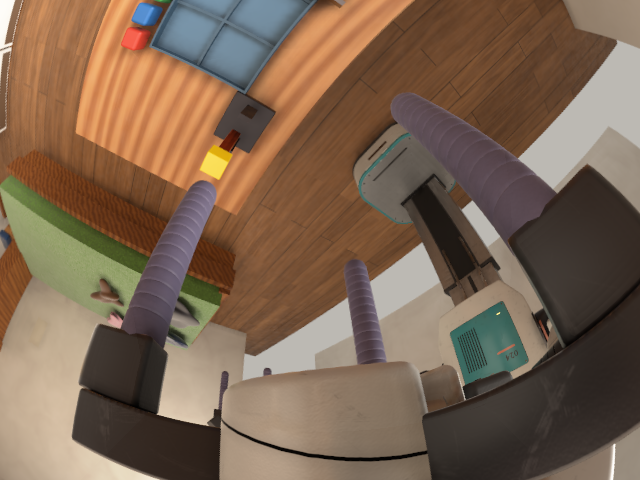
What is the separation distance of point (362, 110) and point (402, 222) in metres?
0.703

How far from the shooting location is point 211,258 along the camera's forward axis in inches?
65.53

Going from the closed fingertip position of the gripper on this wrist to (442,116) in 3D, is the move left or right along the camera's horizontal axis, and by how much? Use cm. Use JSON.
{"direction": "right", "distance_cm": 3.9}

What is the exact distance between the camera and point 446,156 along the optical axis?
6.1 centimetres

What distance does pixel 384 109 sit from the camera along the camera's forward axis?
3.912 ft

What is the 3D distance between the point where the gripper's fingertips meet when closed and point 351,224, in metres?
1.650

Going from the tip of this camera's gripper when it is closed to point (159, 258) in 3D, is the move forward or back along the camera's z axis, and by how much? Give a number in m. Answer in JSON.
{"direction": "back", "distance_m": 0.060}

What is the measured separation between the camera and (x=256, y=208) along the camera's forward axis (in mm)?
1615

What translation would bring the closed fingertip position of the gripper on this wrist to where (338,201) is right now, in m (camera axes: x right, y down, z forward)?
(0.124, -0.231, 1.483)

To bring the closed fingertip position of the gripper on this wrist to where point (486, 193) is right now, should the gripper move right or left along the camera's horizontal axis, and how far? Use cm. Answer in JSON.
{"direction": "right", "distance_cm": 3.7}

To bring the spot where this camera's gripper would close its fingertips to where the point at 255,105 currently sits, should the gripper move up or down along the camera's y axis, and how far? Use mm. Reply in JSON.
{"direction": "up", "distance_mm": 262}

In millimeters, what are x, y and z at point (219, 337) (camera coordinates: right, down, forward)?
(-1236, 1199, 2670)

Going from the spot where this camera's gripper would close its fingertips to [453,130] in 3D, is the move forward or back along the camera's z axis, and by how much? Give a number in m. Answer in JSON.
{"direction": "back", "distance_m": 0.080}

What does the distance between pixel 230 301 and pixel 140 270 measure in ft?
4.099

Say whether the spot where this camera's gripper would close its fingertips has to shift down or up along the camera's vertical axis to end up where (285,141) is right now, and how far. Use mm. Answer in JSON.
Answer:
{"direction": "up", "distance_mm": 206}

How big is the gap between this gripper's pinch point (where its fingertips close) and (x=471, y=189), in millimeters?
96

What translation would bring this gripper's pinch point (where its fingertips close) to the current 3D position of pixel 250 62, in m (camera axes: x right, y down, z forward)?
(-0.143, -0.339, 0.259)

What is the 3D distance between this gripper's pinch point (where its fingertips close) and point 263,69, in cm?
45.0

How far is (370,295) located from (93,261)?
6.073ft

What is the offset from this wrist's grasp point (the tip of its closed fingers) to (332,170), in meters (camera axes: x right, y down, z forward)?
(0.077, -0.399, 1.317)
